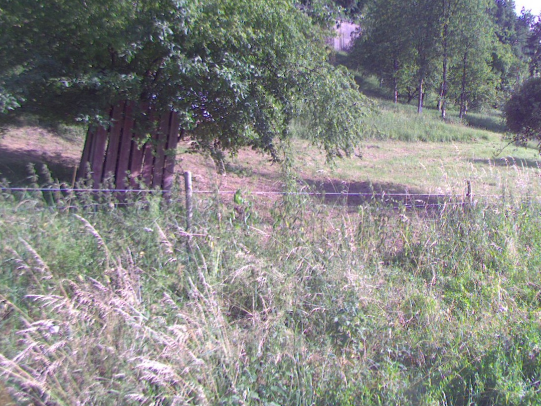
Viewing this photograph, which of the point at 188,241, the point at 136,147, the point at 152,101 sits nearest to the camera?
the point at 188,241

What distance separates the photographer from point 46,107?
8.30 metres

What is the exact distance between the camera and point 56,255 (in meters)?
3.85

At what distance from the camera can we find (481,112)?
58124 mm

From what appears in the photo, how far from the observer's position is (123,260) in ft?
13.9

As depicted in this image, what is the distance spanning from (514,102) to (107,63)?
1320 cm

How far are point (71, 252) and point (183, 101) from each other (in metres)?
5.26

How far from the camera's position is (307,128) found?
26.1ft

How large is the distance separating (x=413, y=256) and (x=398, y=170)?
672 inches

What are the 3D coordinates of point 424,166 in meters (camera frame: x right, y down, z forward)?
(7.76, -1.75, 24.17)

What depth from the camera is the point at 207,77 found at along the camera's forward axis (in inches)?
343

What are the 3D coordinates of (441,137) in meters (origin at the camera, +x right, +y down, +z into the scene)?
(13.16, -4.86, 36.64)

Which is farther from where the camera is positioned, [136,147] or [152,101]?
[136,147]

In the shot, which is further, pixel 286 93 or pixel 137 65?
pixel 286 93

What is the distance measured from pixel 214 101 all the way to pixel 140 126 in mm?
1251

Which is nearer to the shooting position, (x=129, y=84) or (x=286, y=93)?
(x=129, y=84)

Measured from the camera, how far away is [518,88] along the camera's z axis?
1633cm

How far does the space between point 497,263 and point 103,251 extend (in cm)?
483

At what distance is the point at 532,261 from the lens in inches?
266

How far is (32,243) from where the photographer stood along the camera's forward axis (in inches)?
156

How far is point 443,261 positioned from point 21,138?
1080 centimetres

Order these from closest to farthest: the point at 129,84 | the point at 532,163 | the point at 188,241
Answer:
the point at 188,241 < the point at 129,84 < the point at 532,163

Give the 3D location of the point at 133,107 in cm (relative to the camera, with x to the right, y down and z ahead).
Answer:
(-216, -149, 836)
